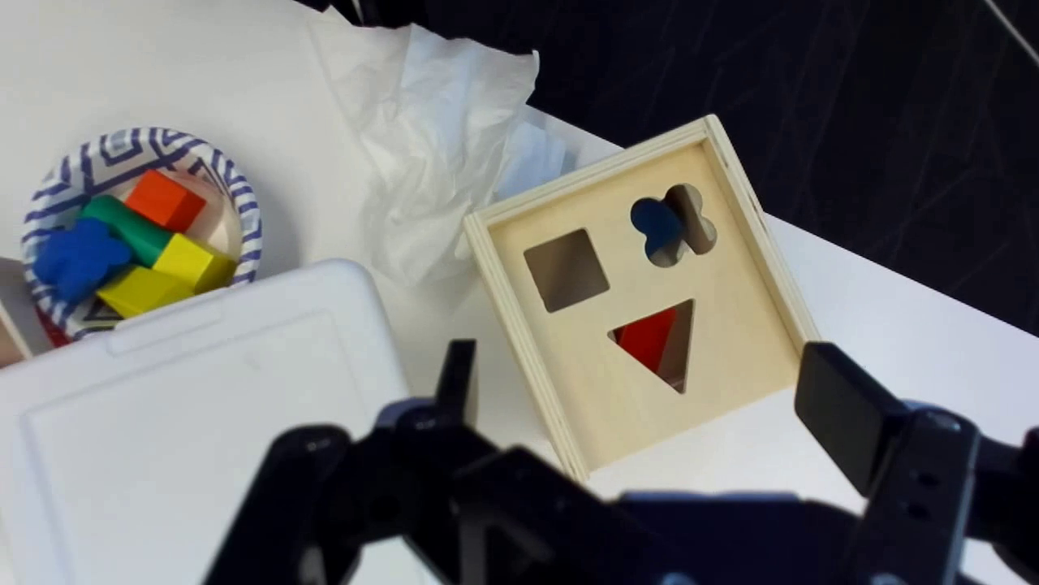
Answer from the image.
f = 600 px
Could you tell me the width of the wooden box at pixel (730, 309)? Answer in cm. Round it. 14 centimeters.
how far between the patterned bowl at pixel (245, 213) and the wooden box at pixel (730, 309)
Answer in cm. Round it. 31 centimeters.
Of the wooden box at pixel (730, 309) and the patterned bowl at pixel (245, 213), which is a longer way from the camera? The patterned bowl.
